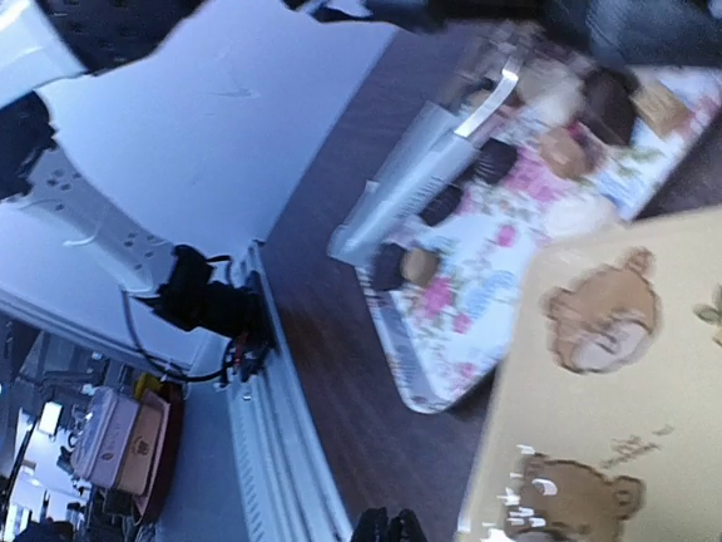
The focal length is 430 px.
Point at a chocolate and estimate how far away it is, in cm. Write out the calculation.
Location: (446, 201)
Edges: (425, 223), (460, 188)
Size in the image = sqrt((460 - 425)^2 + (223 - 188)^2) = 49 px
True size ≈ 3.2 cm
Depth = focal length * true size / size in the image = 430 * 3.2 / 49 = 28.1 cm
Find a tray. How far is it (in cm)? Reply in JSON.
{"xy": [624, 479], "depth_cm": 8.8}
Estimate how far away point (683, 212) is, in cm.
14.5
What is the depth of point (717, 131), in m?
0.138
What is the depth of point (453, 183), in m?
0.267
